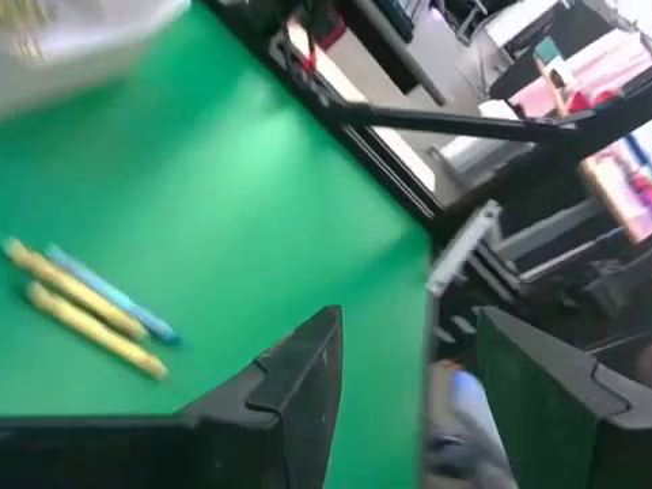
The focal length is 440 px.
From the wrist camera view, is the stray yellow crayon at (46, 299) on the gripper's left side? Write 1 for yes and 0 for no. 1
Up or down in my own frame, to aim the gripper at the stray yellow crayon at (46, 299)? Shift down.
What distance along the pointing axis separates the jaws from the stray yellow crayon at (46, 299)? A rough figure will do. 0.11 metres along the approach axis.
